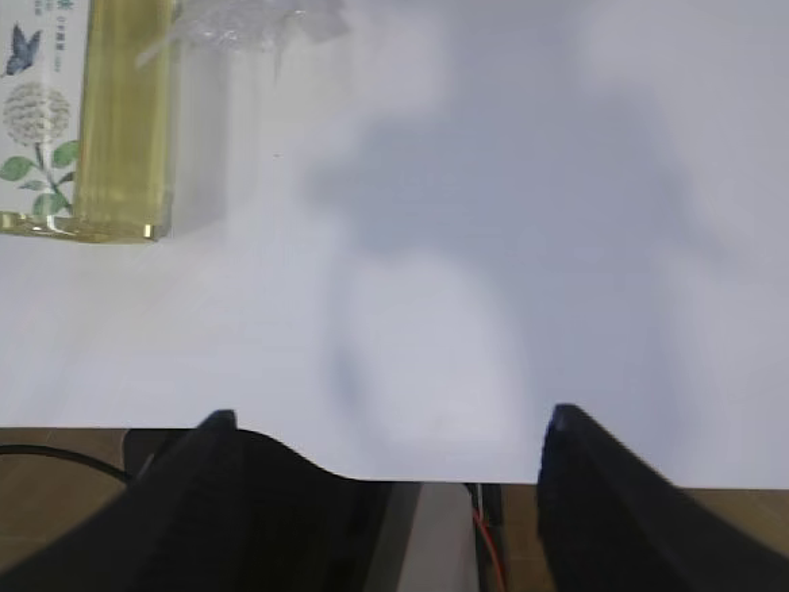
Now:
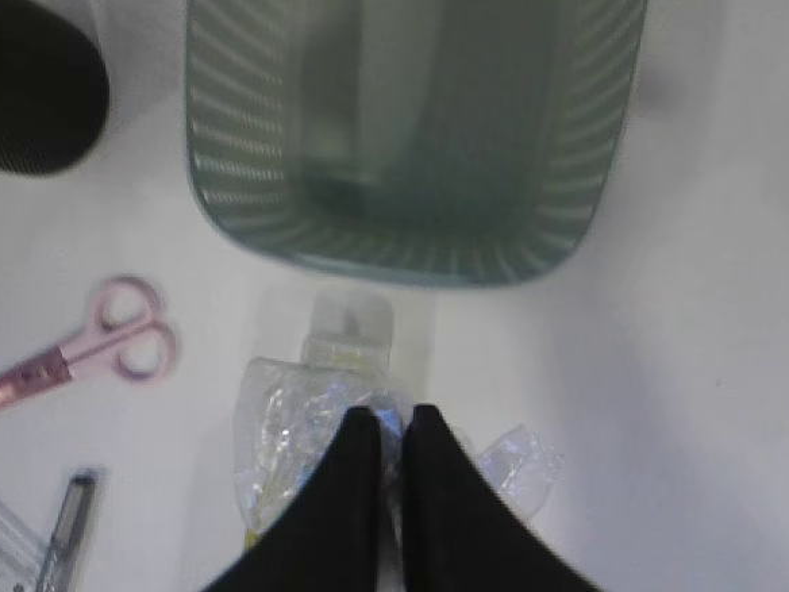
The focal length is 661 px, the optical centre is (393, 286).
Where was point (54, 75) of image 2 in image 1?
out of view
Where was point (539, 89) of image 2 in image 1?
out of view
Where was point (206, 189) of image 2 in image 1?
out of view
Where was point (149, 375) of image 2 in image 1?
out of view
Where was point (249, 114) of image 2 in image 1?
out of view
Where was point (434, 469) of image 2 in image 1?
on the gripper
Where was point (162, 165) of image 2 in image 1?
out of view
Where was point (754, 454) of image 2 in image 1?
out of view
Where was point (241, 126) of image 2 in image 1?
out of view
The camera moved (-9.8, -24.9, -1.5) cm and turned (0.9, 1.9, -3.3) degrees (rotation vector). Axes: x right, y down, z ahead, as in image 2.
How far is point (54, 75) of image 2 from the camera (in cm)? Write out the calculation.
Match in image 1: out of view, so can't triangulate
Estimated depth: about 29.3 cm
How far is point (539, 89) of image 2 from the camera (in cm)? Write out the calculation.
Match in image 1: out of view, so can't triangulate
Estimated depth: about 30.7 cm
